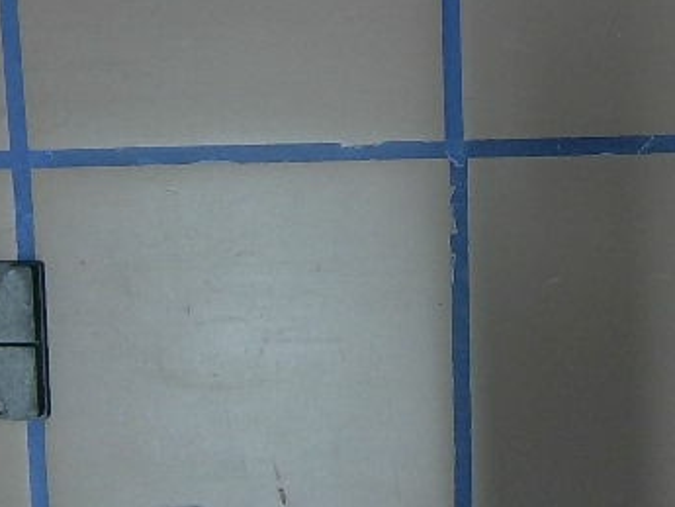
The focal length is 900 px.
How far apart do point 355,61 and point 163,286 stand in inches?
6.45

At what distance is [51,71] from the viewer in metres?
0.501

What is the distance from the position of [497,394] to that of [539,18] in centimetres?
20.9

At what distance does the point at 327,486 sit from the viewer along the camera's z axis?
52.5 cm

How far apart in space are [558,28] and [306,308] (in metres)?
0.207

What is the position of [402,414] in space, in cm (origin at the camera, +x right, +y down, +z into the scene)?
(3.7, 9.0, 51.4)

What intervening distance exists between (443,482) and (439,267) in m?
0.123

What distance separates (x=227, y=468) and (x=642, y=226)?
10.60 inches

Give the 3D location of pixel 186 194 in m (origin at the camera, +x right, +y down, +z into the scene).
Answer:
(-0.083, -0.033, 0.506)

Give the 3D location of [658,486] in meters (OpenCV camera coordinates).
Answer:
(0.181, 0.132, 0.508)

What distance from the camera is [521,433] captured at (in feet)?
1.674

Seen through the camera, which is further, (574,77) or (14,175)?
(14,175)

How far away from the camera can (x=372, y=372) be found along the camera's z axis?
51.2 cm

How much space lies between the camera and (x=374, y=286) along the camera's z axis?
504 millimetres

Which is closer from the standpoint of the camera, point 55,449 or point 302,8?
point 302,8

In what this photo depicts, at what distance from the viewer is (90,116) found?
503mm

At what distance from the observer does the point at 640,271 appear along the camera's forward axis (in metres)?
0.491

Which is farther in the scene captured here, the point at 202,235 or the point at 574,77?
the point at 202,235

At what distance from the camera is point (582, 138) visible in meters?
0.482

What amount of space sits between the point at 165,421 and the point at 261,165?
155 millimetres

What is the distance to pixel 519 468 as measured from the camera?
1.684 ft
